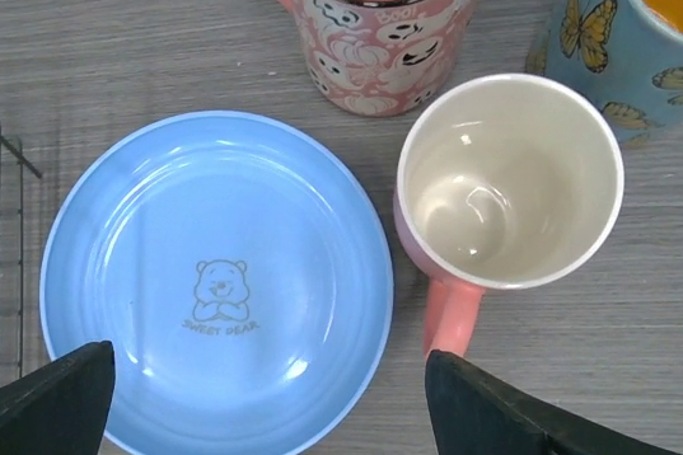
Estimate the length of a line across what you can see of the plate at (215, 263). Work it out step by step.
True size ≈ 19.8 cm
Opposite edges: (116, 145), (322, 435)
Size in the image = √((322 - 116)² + (435 - 145)²) = 356 px
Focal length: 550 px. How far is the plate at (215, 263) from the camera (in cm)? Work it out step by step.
Depth = focal length × true size / size in the image = 550 × 19.8 / 356 = 30.6 cm
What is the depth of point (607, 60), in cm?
22.0
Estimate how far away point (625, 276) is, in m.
0.293
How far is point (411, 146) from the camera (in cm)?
21.7
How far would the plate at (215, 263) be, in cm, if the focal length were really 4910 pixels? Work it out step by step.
Depth = focal length × true size / size in the image = 4910 × 19.8 / 356 = 273.1 cm
